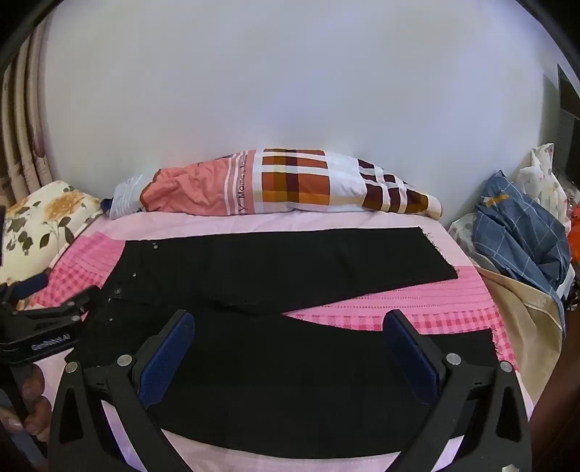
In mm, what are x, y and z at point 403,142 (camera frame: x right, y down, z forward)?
(362, -327, 585)

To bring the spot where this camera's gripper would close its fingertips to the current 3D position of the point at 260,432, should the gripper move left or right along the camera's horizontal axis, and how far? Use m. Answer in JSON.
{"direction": "left", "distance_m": 0.035}

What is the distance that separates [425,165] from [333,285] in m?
0.562

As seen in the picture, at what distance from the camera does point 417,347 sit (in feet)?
0.240

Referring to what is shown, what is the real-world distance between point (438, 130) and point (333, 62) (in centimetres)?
40.1

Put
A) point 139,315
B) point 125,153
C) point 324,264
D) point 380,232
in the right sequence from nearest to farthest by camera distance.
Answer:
point 139,315 → point 324,264 → point 380,232 → point 125,153

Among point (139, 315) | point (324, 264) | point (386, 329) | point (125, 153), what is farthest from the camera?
point (125, 153)

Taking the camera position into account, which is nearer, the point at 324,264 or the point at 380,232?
the point at 324,264

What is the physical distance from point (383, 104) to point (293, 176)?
361 millimetres

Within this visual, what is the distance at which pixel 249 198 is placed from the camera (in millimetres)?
543

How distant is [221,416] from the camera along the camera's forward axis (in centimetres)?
21.2

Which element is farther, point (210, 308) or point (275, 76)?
point (275, 76)

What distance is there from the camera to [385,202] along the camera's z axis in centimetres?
56.6

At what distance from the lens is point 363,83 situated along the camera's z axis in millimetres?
486

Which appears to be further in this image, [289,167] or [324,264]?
[289,167]

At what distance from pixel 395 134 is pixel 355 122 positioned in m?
0.138

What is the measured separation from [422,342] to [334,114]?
640 mm

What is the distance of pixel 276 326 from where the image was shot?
0.320 m

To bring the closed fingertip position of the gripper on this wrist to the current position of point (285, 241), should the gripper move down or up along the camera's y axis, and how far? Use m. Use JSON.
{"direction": "up", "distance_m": 0.048}

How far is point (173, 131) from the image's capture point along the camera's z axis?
57.6 centimetres

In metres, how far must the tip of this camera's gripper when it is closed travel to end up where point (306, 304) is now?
0.243

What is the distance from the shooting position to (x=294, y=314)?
13.73 inches

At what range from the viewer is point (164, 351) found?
0.075 metres

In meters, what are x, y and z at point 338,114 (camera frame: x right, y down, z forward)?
(0.143, -0.379, 0.551)

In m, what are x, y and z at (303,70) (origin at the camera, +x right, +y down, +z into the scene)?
(0.041, -0.481, 0.474)

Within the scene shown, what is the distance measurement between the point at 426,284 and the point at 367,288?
5.53 inches

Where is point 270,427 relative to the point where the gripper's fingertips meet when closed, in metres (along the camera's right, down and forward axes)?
(-0.024, 0.183, 0.075)
